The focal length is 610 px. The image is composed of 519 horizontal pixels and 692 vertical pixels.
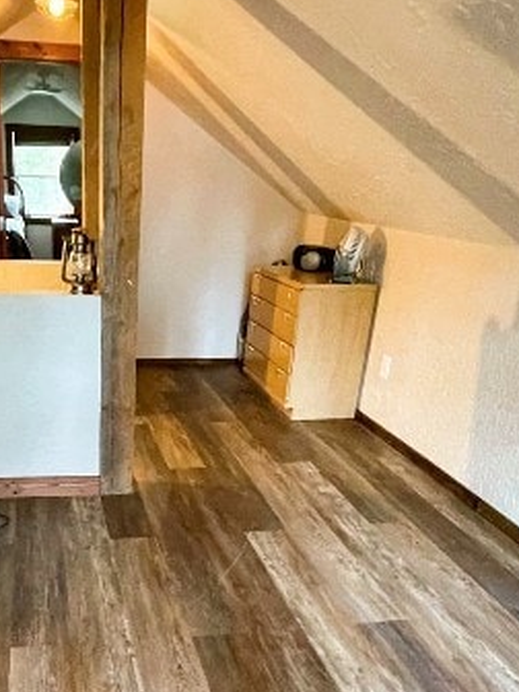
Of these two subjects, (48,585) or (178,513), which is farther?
(178,513)

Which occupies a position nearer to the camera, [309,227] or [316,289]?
[316,289]

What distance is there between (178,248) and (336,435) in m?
1.89

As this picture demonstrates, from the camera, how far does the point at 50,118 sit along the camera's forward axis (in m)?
7.13

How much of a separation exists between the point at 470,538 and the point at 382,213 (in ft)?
6.10

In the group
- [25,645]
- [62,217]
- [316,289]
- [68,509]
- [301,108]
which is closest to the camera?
[25,645]

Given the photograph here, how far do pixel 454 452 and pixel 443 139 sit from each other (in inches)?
56.2

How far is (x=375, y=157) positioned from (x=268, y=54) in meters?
0.64

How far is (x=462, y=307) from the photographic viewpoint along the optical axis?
3171 mm

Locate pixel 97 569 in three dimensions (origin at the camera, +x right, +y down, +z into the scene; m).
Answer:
(-0.57, 0.80, 2.01)

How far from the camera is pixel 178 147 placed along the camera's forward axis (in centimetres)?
454

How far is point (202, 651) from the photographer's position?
168 cm

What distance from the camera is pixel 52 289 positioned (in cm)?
248

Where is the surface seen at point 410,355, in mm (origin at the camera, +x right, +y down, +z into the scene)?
(773, 98, 3527)

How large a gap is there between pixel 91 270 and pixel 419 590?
171 centimetres

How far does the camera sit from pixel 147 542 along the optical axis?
223 cm

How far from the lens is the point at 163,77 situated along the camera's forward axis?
13.8ft

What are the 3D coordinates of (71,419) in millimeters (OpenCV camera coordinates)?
(-793, 314, 2450)

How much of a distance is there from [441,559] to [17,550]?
163 centimetres

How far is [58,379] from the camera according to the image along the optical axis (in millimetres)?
2395

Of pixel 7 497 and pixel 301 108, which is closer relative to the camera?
pixel 7 497

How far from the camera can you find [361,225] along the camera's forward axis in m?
4.10

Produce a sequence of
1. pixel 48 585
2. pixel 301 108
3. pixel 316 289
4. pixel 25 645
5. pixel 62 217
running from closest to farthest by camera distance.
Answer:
pixel 25 645, pixel 48 585, pixel 301 108, pixel 316 289, pixel 62 217
